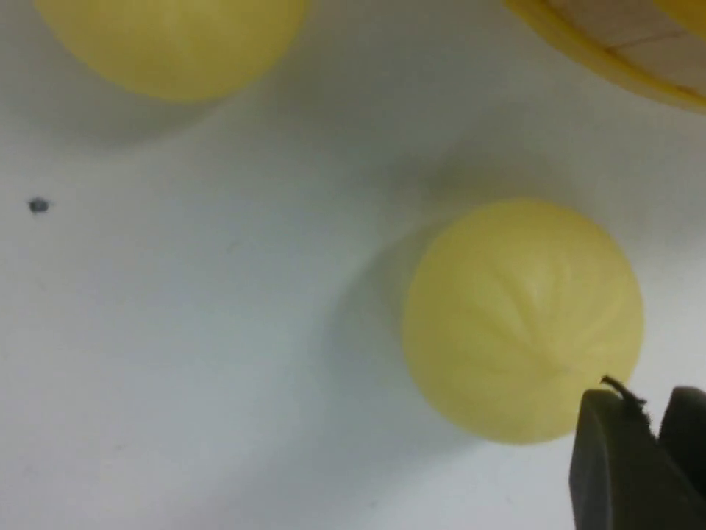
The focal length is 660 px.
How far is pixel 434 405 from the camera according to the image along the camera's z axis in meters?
0.163

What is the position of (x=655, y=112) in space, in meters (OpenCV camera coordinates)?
(0.073, -0.037, 0.158)

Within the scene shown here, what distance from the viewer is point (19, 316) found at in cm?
15.8

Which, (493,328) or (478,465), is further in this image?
(478,465)

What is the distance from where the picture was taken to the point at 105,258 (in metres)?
0.157

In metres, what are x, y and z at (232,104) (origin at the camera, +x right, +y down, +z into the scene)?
(-0.027, -0.036, 0.152)

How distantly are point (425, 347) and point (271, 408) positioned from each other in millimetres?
42

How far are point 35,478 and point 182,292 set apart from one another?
0.059 meters

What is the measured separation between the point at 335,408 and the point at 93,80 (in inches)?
3.70

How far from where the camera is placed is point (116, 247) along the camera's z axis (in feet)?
0.513

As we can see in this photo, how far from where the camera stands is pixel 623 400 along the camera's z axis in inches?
4.25

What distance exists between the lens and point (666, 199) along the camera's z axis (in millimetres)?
162

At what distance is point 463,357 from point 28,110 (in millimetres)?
111

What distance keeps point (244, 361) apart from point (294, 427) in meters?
0.021

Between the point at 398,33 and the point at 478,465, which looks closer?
the point at 398,33

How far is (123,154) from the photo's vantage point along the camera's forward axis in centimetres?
15.3

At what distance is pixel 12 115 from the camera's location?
0.150m

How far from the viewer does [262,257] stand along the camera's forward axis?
15.9 cm

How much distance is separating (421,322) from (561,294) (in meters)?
0.033

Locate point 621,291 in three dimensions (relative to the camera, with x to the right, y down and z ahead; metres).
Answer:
(0.066, 0.006, 0.161)
